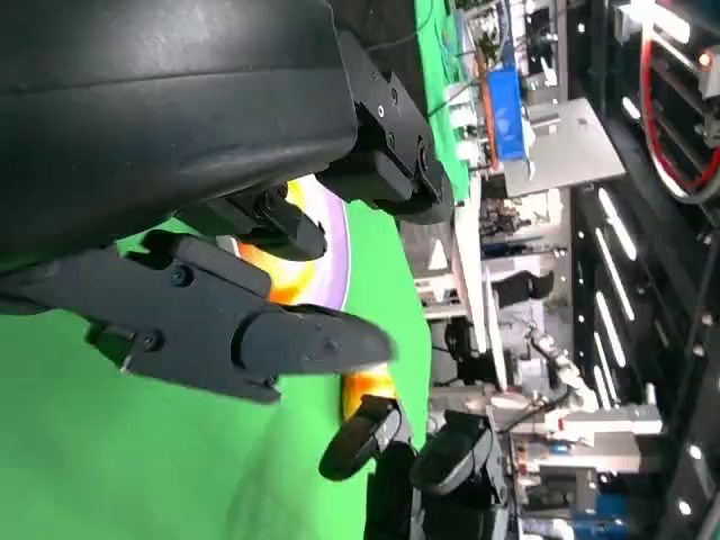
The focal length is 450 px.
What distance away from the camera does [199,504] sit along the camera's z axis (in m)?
0.235

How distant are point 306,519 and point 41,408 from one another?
0.768 ft

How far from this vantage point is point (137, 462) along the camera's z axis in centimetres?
20.2

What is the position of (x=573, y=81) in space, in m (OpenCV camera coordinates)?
(2.764, -2.555, 5.868)

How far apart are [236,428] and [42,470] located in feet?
0.398

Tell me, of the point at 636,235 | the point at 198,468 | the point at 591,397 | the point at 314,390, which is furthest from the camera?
the point at 636,235

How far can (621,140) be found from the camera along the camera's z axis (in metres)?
5.617

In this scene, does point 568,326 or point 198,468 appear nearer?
point 198,468

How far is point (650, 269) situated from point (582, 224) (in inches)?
36.39

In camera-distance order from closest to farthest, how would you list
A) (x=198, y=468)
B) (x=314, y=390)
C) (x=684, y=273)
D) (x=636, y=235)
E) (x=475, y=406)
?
(x=198, y=468), (x=314, y=390), (x=475, y=406), (x=684, y=273), (x=636, y=235)

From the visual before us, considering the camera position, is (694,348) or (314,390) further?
(694,348)

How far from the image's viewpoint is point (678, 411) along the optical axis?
4.932 m

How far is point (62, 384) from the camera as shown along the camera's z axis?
0.571 ft

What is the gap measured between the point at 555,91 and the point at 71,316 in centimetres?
682.1

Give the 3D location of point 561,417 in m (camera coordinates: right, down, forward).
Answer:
(1.131, 0.849, 2.547)

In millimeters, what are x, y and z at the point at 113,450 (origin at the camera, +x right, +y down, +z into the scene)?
(-110, 78, 191)

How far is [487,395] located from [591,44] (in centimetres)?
503.5

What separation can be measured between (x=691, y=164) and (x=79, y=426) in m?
6.135

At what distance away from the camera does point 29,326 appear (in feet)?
0.543

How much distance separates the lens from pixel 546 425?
261.0 cm

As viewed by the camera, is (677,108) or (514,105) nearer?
(514,105)

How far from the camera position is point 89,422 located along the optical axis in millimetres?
183

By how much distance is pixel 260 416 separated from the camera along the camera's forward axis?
30.0 cm
